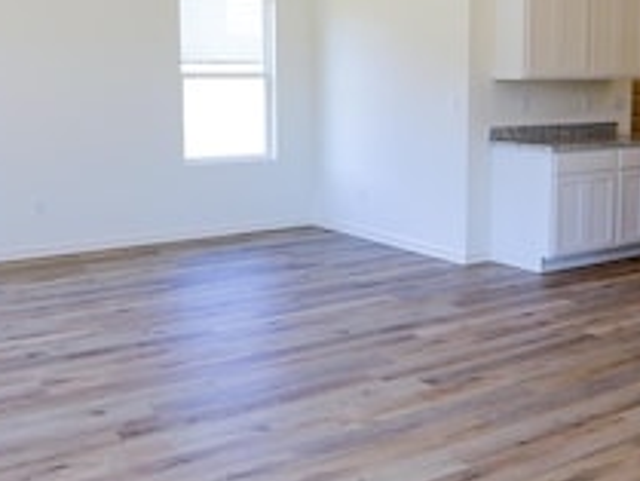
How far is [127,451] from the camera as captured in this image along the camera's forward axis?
355 cm

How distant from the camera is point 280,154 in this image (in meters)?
7.76

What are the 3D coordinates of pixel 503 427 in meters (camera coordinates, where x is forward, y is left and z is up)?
(3.65, -0.73, -0.72)

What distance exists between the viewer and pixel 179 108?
23.6ft

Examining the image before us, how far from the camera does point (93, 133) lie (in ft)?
22.6

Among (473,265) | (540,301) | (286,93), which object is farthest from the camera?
(286,93)

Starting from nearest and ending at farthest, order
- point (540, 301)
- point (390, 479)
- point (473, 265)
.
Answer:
point (390, 479) → point (540, 301) → point (473, 265)

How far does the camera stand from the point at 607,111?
7048mm

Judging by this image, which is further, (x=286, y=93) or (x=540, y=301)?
(x=286, y=93)

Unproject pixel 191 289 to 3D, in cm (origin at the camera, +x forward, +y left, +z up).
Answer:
(587, 78, -28)

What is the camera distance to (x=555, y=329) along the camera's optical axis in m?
4.91

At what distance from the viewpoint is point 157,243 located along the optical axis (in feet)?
23.9

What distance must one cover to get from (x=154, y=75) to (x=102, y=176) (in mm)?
856

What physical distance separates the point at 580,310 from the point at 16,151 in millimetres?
4019

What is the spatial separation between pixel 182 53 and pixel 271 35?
2.63 feet

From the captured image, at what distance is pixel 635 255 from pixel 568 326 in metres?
2.02

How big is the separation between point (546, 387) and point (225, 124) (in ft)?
13.8

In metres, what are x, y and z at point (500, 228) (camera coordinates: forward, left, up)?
(6.45, -1.29, 0.10)

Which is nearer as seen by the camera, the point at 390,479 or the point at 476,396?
the point at 390,479

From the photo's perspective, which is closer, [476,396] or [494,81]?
[476,396]

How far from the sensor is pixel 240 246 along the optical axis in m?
7.17

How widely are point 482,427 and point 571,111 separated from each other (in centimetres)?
380

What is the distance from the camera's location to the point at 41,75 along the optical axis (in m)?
6.60
